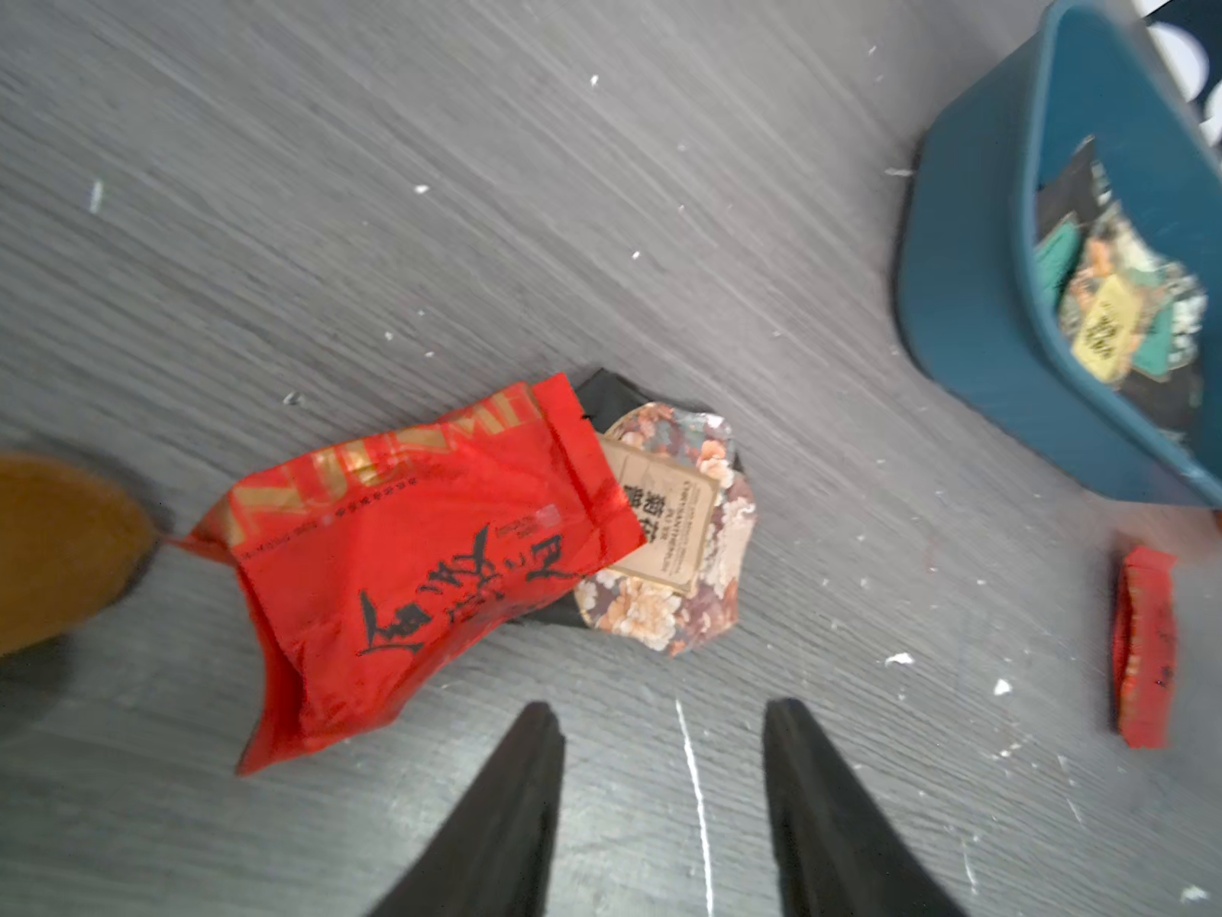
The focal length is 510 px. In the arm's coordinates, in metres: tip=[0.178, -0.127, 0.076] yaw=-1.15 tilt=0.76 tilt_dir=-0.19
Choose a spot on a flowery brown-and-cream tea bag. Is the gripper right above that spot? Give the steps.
Flowery brown-and-cream tea bag: pixel (670, 539)
Where the gripper would land: (543, 652)
Offset right in the picture ≈ 0.039 m
Offset up in the picture ≈ 0.031 m
Picture right, in the arm's axes = (cos(yaw), sin(yaw)) = (cos(-1.15), sin(-1.15)) = (0.408, -0.913)
Picture up, in the arm's axes = (-sin(yaw), cos(yaw)) = (0.913, 0.408)
Move = offset right × picture right + offset up × picture up = 0.039 × (0.408, -0.913) + 0.031 × (0.913, 0.408) = (0.044, -0.023) m
New position = tip + move = (0.178, -0.127) + (0.044, -0.023) = (0.222, -0.150) m
Length of the move = √(0.044² + (-0.023)²) = 0.050 m
Lined up (within 0.02 m)? 0.050 ≥ 0.02, so no
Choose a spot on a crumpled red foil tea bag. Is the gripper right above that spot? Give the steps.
Crumpled red foil tea bag: pixel (415, 573)
Where the gripper would land: (543, 652)
Offset right in the picture ≈ -0.038 m
Offset up in the picture ≈ 0.026 m
Picture right, in the arm's axes = (cos(yaw), sin(yaw)) = (cos(-1.15), sin(-1.15)) = (0.408, -0.913)
Picture up, in the arm's axes = (-sin(yaw), cos(yaw)) = (0.913, 0.408)
Move = offset right × picture right + offset up × picture up = -0.038 × (0.408, -0.913) + 0.026 × (0.913, 0.408) = (0.008, 0.045) m
New position = tip + move = (0.178, -0.127) + (0.008, 0.045) = (0.186, -0.082) m
Length of the move = √(0.008² + 0.045²) = 0.046 m
Lined up (within 0.02 m)? 0.046 ≥ 0.02, so no
